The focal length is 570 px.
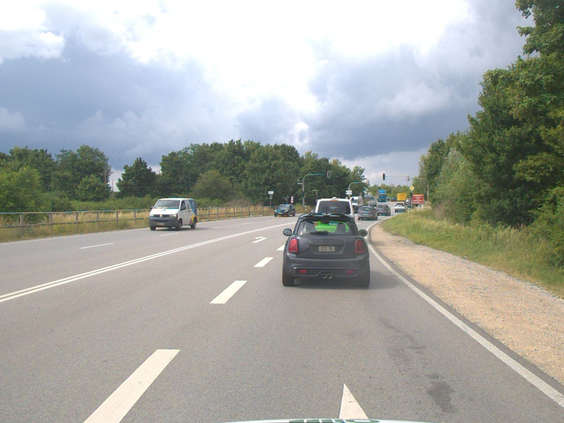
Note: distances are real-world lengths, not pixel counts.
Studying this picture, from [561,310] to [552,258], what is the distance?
292 inches

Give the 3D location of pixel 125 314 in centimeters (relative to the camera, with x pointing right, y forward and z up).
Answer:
(-221, 816, -139)

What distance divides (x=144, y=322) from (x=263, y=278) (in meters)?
5.15

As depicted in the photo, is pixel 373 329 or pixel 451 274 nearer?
pixel 373 329

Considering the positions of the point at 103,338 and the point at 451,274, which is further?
the point at 451,274

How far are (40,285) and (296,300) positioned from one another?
17.1ft

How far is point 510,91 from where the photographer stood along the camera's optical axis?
1344 centimetres

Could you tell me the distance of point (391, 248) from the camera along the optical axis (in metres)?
23.6

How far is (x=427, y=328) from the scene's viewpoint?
284 inches

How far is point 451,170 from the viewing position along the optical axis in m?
50.3

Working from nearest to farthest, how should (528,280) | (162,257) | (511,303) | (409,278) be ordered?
(511,303) < (409,278) < (528,280) < (162,257)

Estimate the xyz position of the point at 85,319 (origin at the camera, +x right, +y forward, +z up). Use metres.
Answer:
(-2.67, 7.85, -1.39)

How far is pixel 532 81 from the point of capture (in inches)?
466

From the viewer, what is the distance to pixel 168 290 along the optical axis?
1057 cm

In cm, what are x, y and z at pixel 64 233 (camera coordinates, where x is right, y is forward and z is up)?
(-1143, 3042, -109)

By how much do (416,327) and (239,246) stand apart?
1582 cm

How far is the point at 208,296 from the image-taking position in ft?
32.9

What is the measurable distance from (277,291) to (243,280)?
189cm

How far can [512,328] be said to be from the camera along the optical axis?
302 inches

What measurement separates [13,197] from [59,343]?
30789 mm

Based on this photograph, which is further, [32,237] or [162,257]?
[32,237]

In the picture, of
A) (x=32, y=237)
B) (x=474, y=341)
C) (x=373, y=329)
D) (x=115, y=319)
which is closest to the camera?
(x=474, y=341)

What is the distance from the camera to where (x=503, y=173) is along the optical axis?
28.2 m
